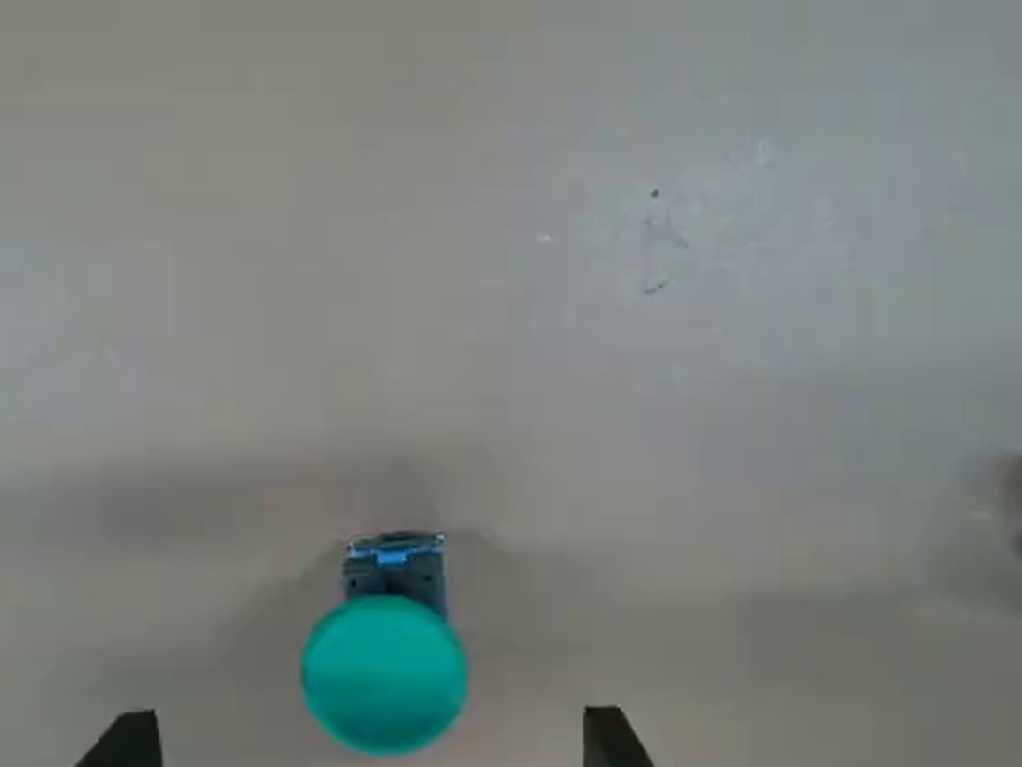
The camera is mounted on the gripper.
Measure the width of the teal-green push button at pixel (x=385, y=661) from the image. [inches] 1.5 inches
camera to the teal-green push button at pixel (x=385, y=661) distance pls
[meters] 0.167 meters
